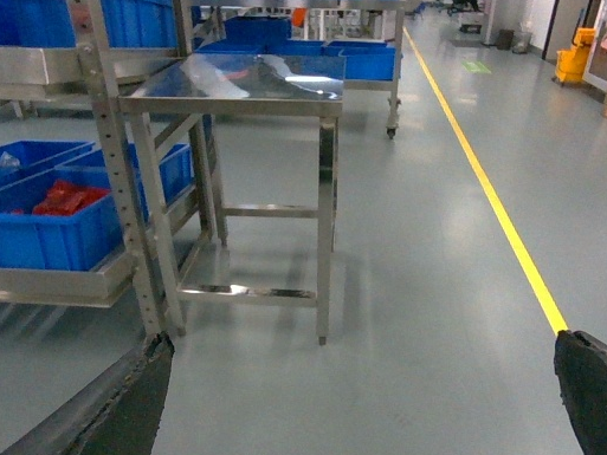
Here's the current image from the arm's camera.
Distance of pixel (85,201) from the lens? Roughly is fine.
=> 1.5 m.
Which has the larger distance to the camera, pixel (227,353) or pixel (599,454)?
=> Pixel (227,353).
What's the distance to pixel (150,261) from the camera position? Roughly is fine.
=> 1.4 m.
